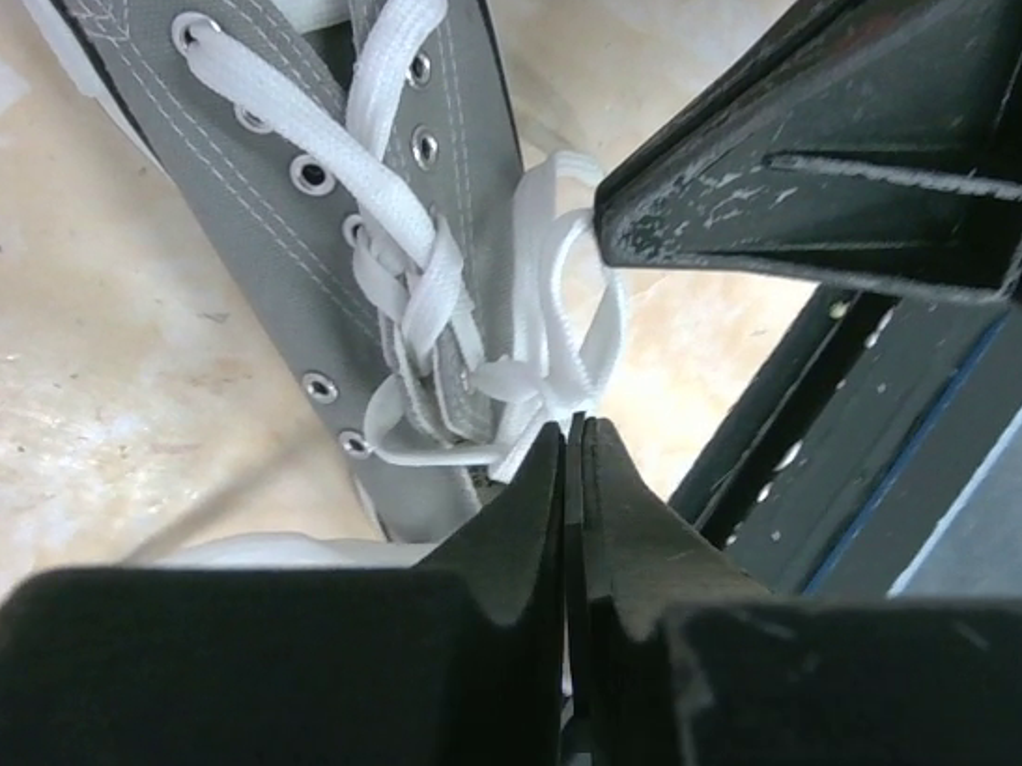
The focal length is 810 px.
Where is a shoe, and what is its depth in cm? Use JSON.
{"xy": [260, 15], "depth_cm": 14.8}
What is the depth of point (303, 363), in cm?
18.3
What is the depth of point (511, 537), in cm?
9.0
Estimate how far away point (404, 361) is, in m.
0.165
